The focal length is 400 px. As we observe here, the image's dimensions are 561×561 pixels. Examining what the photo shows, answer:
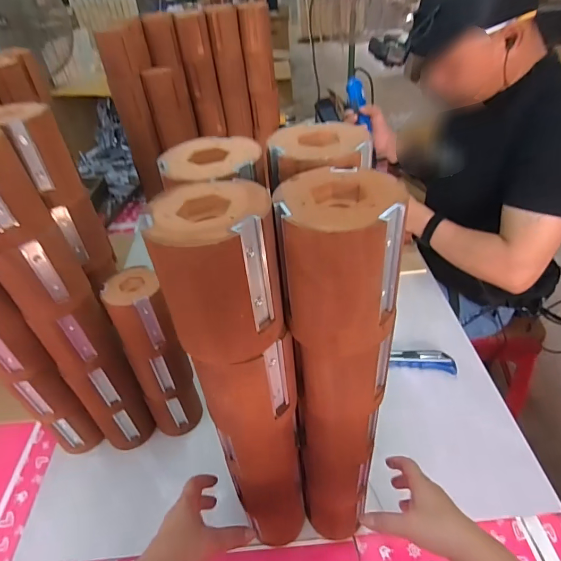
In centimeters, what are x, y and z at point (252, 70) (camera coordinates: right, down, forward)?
(-7.4, -55.4, 105.2)

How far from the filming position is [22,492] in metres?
0.619

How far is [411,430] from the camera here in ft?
2.257

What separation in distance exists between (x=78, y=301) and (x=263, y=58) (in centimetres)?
83.7

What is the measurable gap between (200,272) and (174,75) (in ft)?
3.269

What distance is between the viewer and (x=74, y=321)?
0.485 meters

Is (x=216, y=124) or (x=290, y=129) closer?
(x=290, y=129)

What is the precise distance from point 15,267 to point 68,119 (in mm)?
1150

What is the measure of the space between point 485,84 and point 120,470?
3.020 feet

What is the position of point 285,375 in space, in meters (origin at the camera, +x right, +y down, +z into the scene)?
(0.004, 0.075, 0.313)

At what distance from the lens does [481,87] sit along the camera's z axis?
708 mm

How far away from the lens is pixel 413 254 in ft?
3.070

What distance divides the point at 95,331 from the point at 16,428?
1.100 ft

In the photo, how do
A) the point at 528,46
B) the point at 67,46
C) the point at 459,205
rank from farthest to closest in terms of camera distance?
the point at 67,46 → the point at 459,205 → the point at 528,46

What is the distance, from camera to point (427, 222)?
811 millimetres

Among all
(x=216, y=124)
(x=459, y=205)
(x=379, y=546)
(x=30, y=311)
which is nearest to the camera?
(x=30, y=311)

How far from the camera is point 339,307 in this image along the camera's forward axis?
245mm

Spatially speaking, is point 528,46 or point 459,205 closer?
point 528,46

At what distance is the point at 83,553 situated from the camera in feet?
2.023

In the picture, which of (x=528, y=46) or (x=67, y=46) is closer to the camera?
(x=528, y=46)

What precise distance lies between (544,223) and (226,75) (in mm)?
841

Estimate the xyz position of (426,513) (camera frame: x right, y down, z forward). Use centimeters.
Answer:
(14.1, 22.6, 38.6)

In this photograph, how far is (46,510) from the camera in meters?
0.611
